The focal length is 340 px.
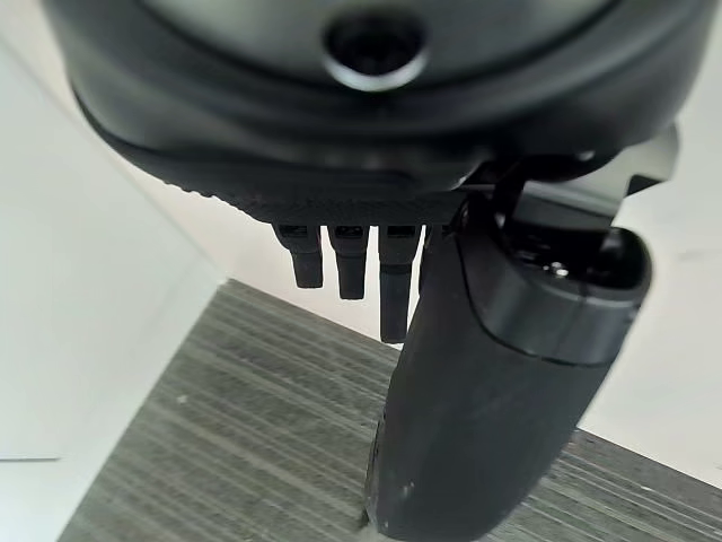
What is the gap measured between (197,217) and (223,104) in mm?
524

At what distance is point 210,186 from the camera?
6.3 centimetres

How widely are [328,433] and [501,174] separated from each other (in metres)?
0.575

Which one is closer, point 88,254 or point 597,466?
point 88,254

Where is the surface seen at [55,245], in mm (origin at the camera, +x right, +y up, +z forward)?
(-367, 45, 386)

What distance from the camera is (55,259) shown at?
39.2cm

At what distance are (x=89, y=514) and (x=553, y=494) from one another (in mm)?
726

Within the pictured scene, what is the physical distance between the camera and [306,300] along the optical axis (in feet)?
2.044

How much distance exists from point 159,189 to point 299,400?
1.261ft

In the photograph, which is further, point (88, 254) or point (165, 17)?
point (88, 254)

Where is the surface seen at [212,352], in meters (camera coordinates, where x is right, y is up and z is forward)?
(-0.299, -0.122, 0.618)

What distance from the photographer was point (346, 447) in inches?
21.76

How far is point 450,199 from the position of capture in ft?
0.242

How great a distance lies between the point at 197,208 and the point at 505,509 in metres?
0.521

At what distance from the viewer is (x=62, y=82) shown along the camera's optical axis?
0.324m

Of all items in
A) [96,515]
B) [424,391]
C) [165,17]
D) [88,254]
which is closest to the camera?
[165,17]

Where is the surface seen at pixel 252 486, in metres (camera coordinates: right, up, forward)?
(-0.198, -0.316, 0.538)

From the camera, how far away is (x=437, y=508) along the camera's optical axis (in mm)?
78

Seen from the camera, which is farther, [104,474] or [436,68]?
[104,474]

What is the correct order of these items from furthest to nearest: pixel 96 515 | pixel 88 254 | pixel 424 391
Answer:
pixel 96 515
pixel 88 254
pixel 424 391

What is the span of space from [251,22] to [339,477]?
0.600 meters

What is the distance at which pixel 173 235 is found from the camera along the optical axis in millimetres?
529

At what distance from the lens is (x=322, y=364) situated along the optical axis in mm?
603
